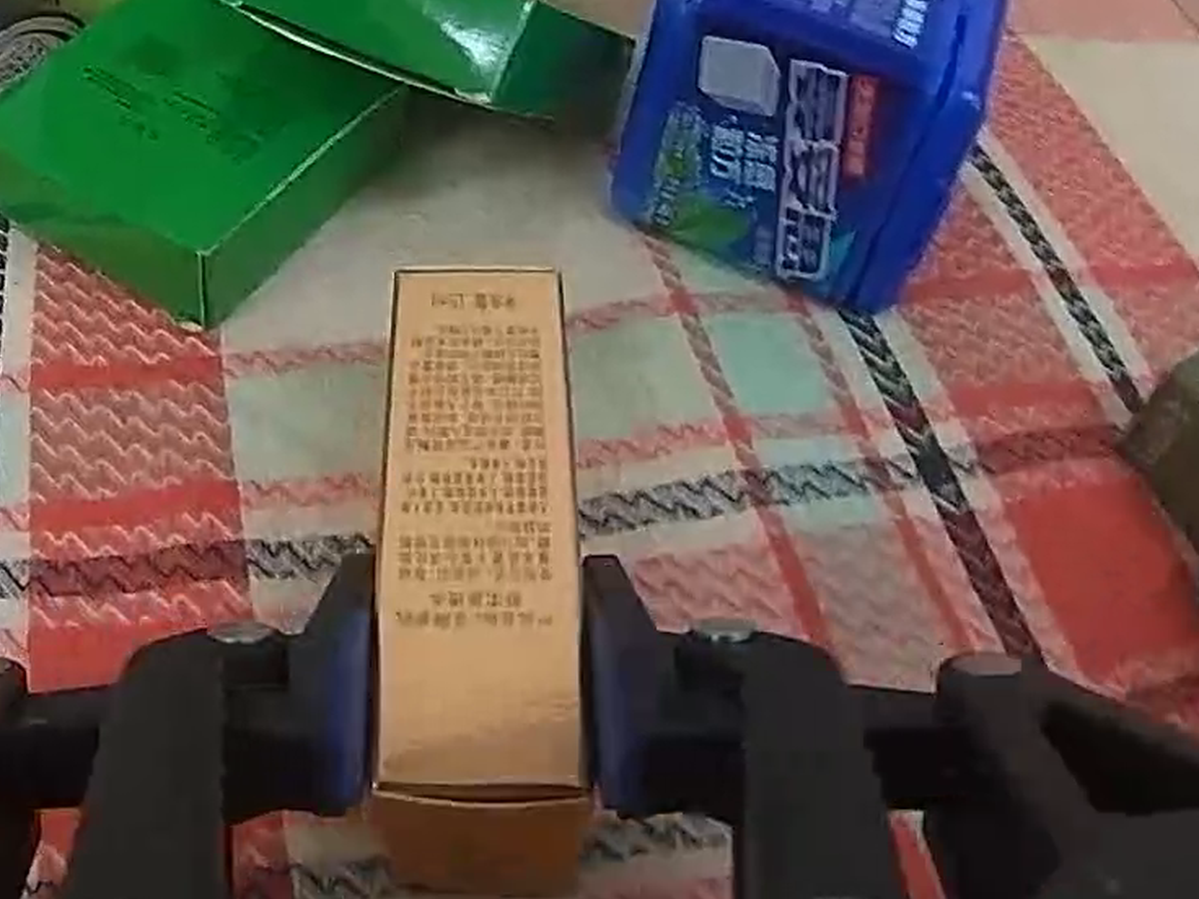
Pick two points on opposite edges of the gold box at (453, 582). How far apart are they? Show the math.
True size ~ 2.2 cm
Endpoints: (375, 582), (580, 582)
Size in pixels = 580 - 375 = 205 px
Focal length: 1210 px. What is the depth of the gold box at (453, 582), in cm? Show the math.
Depth = focal length * true size / size in pixels = 1210 * 2.2 / 205 = 13.0 cm
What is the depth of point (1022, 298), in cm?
22.0
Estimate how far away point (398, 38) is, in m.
0.195
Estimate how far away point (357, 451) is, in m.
0.186
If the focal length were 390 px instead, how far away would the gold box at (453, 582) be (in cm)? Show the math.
Depth = focal length * true size / size in pixels = 390 * 2.2 / 205 = 4.2 cm
